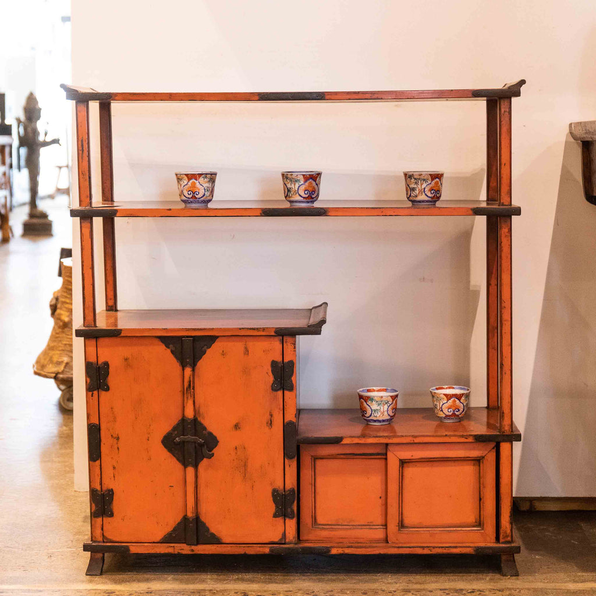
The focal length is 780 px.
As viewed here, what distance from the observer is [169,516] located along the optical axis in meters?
2.35

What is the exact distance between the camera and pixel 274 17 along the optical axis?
2670 millimetres

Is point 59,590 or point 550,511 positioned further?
point 550,511

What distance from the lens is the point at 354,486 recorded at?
2365 millimetres

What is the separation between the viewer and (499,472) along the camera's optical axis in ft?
7.70

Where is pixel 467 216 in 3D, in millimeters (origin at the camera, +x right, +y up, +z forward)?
(599, 287, 2756)

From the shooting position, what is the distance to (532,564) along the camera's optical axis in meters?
2.44

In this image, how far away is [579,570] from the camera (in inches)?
94.5

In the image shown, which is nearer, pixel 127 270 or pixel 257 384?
pixel 257 384

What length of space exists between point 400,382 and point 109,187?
122 cm

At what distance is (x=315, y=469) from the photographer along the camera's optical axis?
2.37m

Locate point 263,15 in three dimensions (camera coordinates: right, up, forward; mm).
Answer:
(-117, 967, 2672)

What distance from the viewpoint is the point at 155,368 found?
90.7 inches

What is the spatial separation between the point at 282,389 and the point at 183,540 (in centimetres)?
56

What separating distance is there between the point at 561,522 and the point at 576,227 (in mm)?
1045

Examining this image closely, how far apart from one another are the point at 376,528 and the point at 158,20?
183 cm

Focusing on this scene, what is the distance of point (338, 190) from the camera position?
273 centimetres

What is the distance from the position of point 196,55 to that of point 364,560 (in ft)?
5.83

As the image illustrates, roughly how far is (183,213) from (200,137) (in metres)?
0.58

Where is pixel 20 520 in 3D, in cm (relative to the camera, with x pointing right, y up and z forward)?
(-100, -80, 280)

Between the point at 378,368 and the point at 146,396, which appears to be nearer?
the point at 146,396
